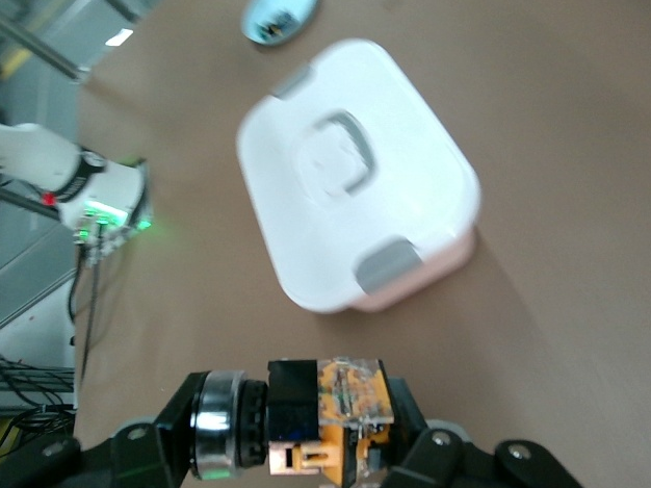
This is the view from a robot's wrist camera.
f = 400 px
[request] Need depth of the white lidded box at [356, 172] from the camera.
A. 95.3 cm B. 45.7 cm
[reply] B
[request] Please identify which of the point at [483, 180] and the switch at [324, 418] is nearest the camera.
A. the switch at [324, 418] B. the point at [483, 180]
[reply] A
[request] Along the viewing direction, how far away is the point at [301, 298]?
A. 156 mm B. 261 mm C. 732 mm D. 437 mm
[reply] D
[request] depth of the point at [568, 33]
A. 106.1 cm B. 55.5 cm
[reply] B
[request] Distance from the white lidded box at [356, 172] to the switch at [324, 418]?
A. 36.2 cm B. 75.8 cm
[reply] A
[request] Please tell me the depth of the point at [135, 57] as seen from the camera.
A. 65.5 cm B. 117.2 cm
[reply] B
